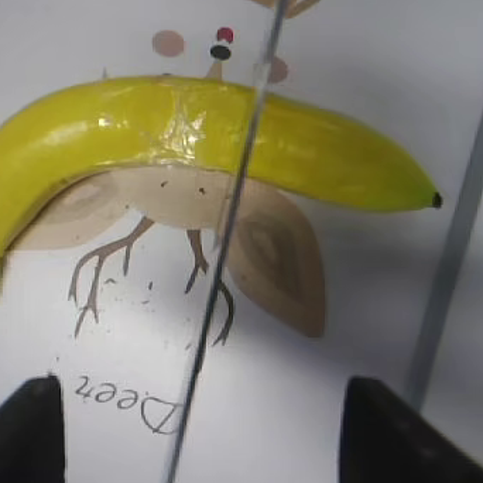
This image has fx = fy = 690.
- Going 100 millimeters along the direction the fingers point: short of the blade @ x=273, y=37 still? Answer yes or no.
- Yes
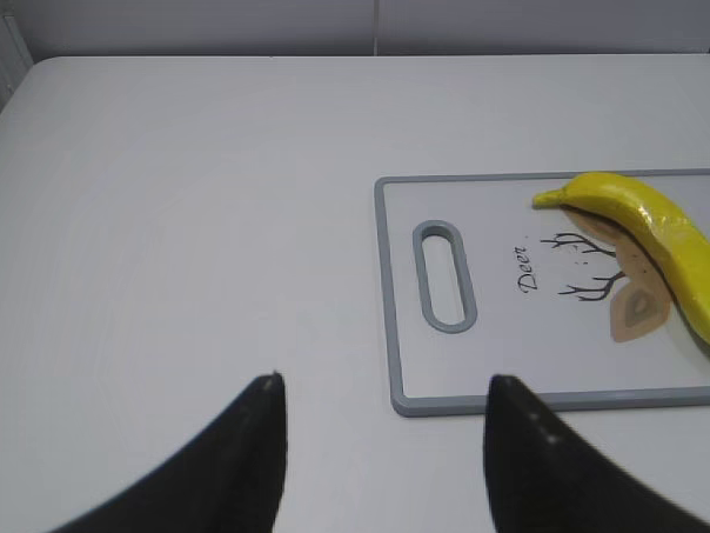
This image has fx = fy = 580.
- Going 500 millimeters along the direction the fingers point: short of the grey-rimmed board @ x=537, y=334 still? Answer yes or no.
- No
